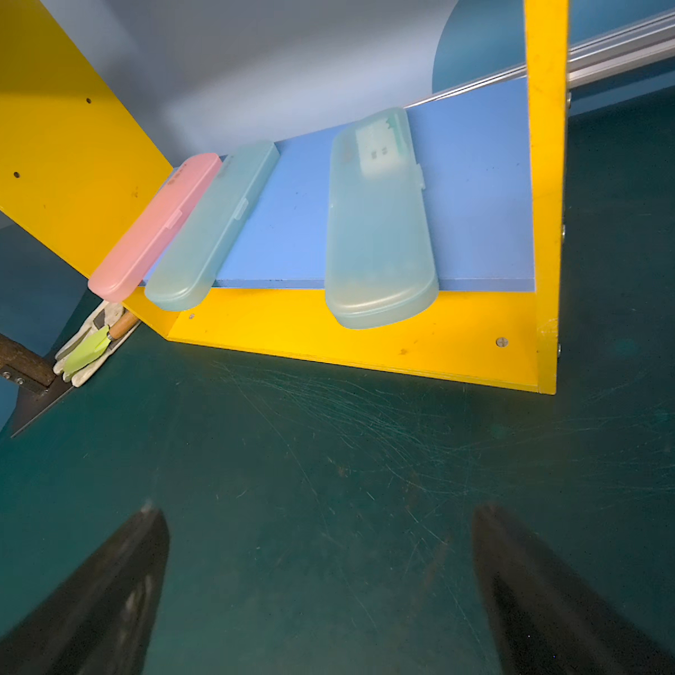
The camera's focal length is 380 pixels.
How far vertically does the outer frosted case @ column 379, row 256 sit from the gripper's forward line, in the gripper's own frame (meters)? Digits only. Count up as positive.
0.005

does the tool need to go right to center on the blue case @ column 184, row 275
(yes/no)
No.

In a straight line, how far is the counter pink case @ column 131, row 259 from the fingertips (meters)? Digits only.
0.410

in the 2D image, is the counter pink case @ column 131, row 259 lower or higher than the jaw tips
Higher.

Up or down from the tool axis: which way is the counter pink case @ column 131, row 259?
down

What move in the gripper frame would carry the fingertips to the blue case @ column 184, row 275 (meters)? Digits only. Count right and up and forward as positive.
-0.128, -0.040, 0.275

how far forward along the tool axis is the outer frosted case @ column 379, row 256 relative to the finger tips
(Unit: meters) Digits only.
0.191

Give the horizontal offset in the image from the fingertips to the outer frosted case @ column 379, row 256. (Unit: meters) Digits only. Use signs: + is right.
0.041

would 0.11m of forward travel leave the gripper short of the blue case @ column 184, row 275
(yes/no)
Yes.

